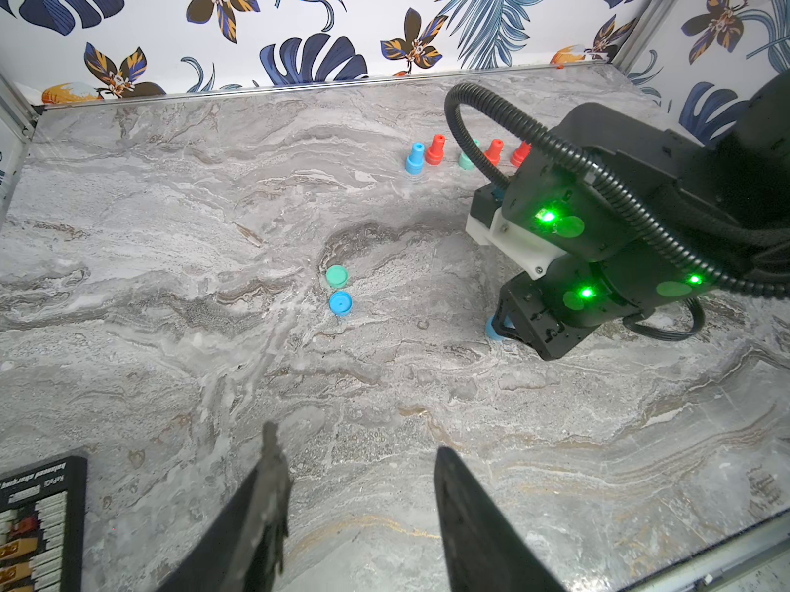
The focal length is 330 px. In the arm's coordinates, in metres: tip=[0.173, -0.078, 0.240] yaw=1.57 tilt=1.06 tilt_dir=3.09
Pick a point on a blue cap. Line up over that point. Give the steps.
Blue cap: pixel (339, 303)
Where the gripper would land: (336, 497)
Error right in the image ≈ -0.003 m
Error up in the image ≈ 0.178 m
Image right, in the arm's axes = (cos(yaw), sin(yaw)) = (cos(1.57), sin(1.57)) = (0.001, 1.000)
Image up, in the arm's axes = (-sin(yaw), cos(yaw)) = (-1.000, 0.001)
Move = error right × image right + error up × image up = -0.003 × (0.001, 1.000) + 0.178 × (-1.000, 0.001) = (-0.178, -0.003) m
New position = tip + move = (0.173, -0.078) + (-0.178, -0.003) = (-0.005, -0.081) m
Distance to move = √((-0.178)² + (-0.003)²) = 0.178 m
Already lined up (within 0.02 m)? 0.178 ≥ 0.02, so no
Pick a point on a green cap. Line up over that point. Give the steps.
Green cap: pixel (336, 274)
Where the gripper would land: (336, 497)
Error right in the image ≈ -0.008 m
Error up in the image ≈ 0.216 m
Image right, in the arm's axes = (cos(yaw), sin(yaw)) = (cos(1.57), sin(1.57)) = (0.001, 1.000)
Image up, in the arm's axes = (-sin(yaw), cos(yaw)) = (-1.000, 0.001)
Move = error right × image right + error up × image up = -0.008 × (0.001, 1.000) + 0.216 × (-1.000, 0.001) = (-0.216, -0.008) m
New position = tip + move = (0.173, -0.078) + (-0.216, -0.008) = (-0.043, -0.086) m
Distance to move = √((-0.216)² + (-0.008)²) = 0.216 m
Already lined up (within 0.02 m)? 0.216 ≥ 0.02, so no
